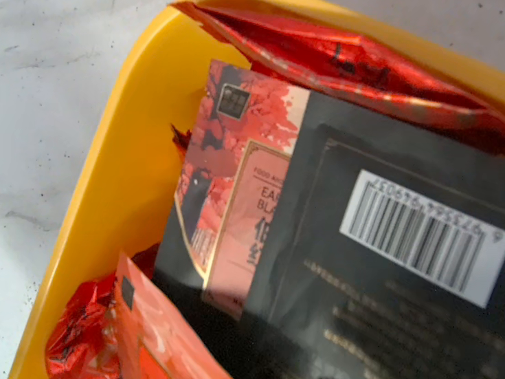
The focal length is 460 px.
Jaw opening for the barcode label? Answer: 0.016 m
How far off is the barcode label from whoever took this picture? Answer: 0.106 m
